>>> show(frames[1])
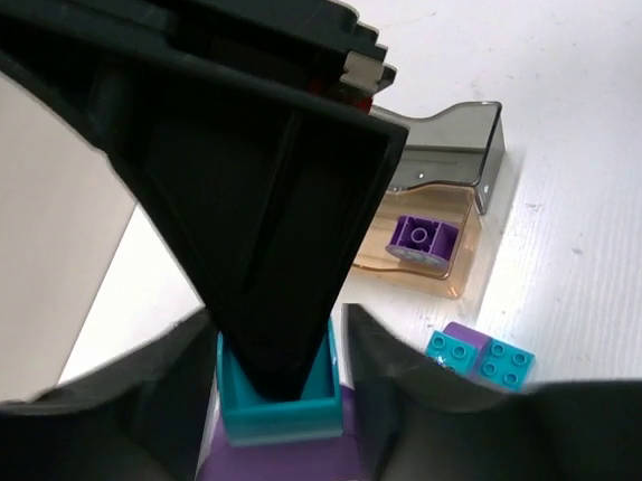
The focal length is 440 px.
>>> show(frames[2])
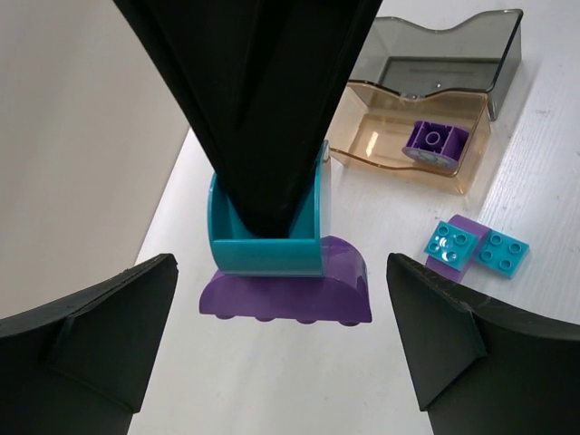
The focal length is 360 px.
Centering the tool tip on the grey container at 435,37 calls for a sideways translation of 16.2 centimeters right.
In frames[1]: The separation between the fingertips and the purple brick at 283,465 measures 4.8 centimeters.
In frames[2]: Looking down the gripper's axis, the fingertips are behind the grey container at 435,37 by 31.3 centimeters.
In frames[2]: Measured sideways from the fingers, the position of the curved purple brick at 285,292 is 0.3 centimeters right.
